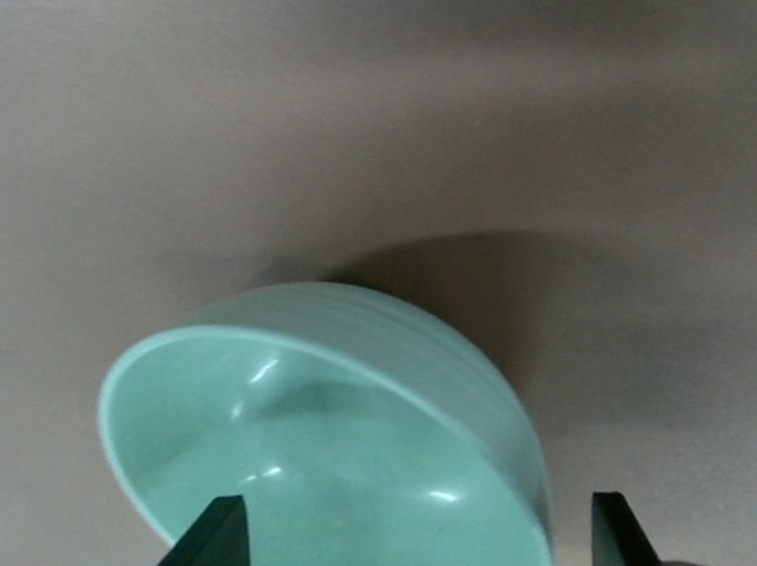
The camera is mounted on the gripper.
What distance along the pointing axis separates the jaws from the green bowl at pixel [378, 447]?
5.5 centimeters
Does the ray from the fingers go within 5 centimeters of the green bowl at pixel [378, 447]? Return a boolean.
true
